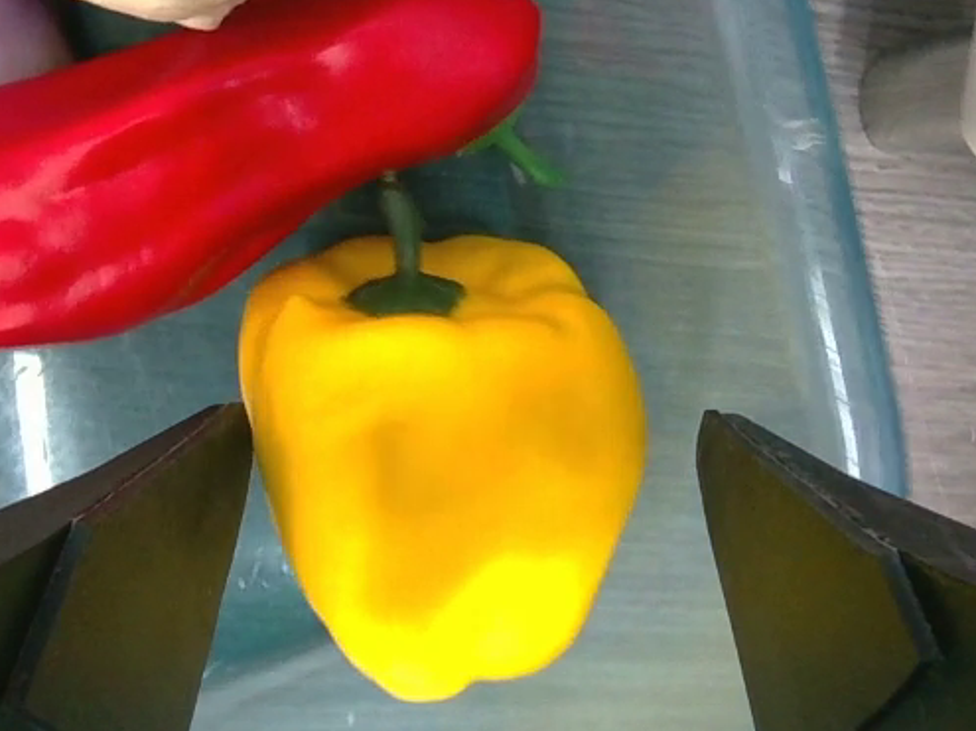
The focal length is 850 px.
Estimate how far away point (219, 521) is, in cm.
13.6
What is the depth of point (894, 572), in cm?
8.1
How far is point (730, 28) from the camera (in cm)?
19.7
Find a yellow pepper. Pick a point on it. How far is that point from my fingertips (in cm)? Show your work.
Where the fingertips would meet: pixel (468, 432), depth ~ 14.9 cm
Yellow pepper: pixel (442, 398), depth ~ 13.7 cm
Ahead = object depth - fingertip depth = 13.7 - 14.9 = -1.2 cm
Right of the fingertips ~ -0.4 cm
Down from the fingertips ~ -0.7 cm
Straight-line distance = sqrt(ahead**2 + right**2 + down**2) = sqrt((-1.2)**2 + (-0.4)**2 + (-0.7)**2) = 1.4 cm
